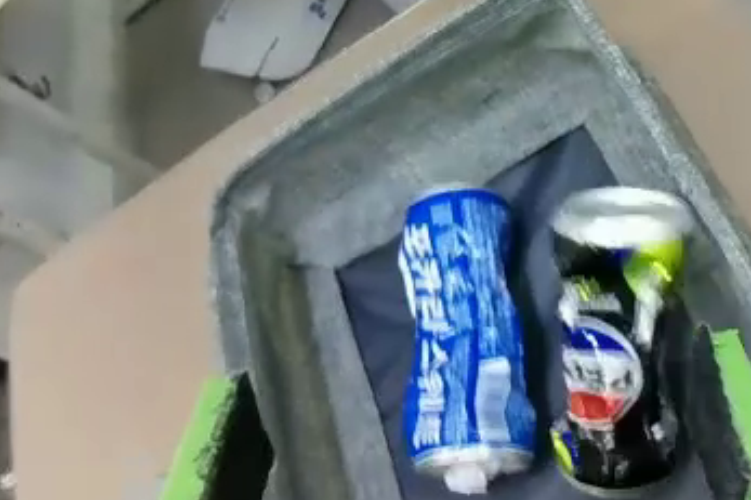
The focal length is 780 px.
1. Scanning the image column by column from left to right, which do you reach first, the dark can at 617,234 or the blue can at 468,412?
A. the blue can
B. the dark can
A.
2. If the wrist rolled 180 degrees so the camera is upside down, would the blue can at 468,412 show up to the right or left of the dark can at 617,234?
A. left
B. right
B.
